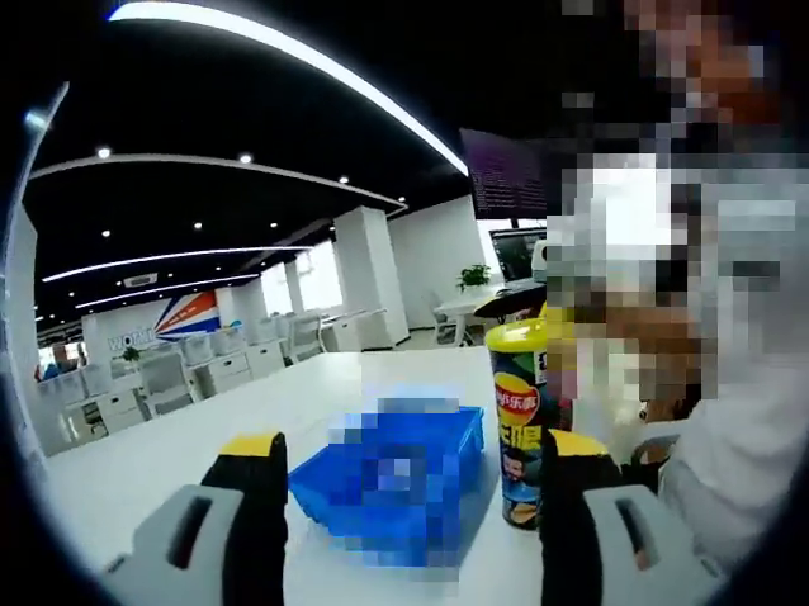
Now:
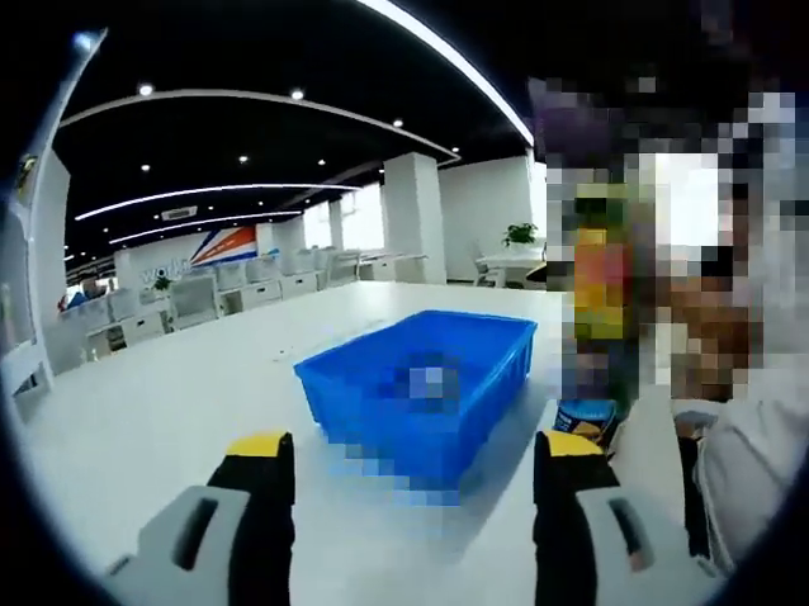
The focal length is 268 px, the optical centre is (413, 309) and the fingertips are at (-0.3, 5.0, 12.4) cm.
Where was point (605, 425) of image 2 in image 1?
[538, 503]
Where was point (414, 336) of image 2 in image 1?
[380, 433]
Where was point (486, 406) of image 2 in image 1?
[447, 491]
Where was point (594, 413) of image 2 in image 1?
[527, 497]
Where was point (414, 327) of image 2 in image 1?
[378, 424]
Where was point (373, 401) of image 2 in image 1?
[353, 500]
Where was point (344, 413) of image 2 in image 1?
[331, 515]
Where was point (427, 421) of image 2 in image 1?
[398, 512]
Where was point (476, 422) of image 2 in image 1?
[440, 507]
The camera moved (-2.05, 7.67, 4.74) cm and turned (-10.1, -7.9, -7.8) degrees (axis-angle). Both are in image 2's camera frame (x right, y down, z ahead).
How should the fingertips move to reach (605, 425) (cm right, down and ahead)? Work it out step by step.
Match in image 1: (538, 503)
Lens distortion: too large to triangulate
Estimated depth ≈ 13.7 cm
Right of the camera ≈ 13.3 cm
Down from the camera ≈ 8.0 cm
Offset = (right, down, depth) − fingertips = (13.3, 8.0, 13.7) − (-0.3, 5.0, 12.4) = (13.6, 3.0, 1.3) cm
Between the fingers? no
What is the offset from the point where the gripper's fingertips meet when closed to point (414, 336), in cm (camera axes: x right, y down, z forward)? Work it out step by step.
Match in image 1: (380, 433)
Lens distortion: too large to triangulate
Estimated depth ≈ 36.7 cm
Right of the camera = (x − centre x) × depth / focal length = (414 − 413) × 36.7 / 268 = 0.1 cm
Down from the camera = (y − centre y) × depth / focal length = (336 − 309) × 36.7 / 268 = 3.7 cm
Offset = (right, down, depth) − fingertips = (0.1, 3.7, 36.7) − (-0.3, 5.0, 12.4) = (0.4, -1.3, 24.3) cm
Between the fingers? no
